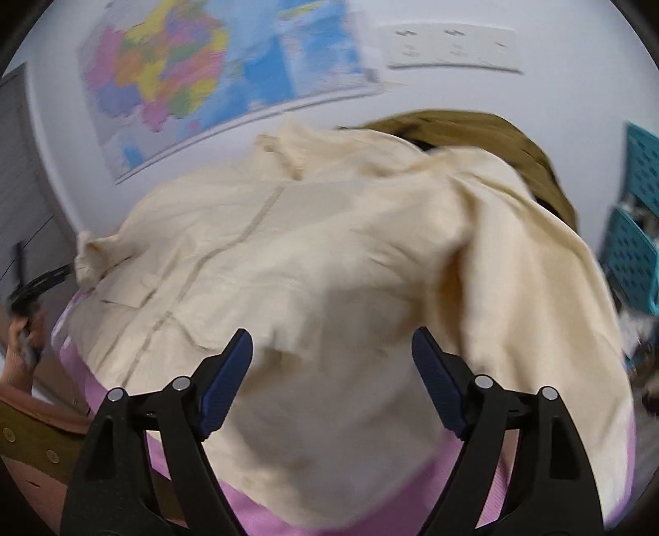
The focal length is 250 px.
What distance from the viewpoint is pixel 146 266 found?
11.41 inches

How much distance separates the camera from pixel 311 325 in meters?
0.169

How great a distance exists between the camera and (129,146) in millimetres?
499

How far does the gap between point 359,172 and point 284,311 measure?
0.637 ft

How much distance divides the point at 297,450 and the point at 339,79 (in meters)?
0.481

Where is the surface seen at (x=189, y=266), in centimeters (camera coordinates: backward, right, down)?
(-26.5, -16.4, -0.5)

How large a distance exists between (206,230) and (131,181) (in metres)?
0.562

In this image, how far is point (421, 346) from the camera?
0.310ft

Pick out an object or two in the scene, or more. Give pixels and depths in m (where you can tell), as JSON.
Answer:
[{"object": "olive-brown garment", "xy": [515, 140], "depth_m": 0.216}, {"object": "coloured map", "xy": [214, 74], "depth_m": 0.357}, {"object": "large cream shirt", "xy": [330, 256]}, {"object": "pink cover", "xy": [264, 511]}]

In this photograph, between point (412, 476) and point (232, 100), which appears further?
point (232, 100)

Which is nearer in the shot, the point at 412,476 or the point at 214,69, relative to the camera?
the point at 412,476

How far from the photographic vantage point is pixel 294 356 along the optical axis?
0.509 feet

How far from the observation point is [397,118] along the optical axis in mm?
320

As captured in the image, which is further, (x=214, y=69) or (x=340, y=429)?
(x=214, y=69)

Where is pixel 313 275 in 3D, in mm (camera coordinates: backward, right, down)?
(-187, -12, 3)

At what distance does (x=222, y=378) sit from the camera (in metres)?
0.073

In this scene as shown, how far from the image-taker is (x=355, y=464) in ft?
0.357

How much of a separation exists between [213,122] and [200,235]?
11.52 inches
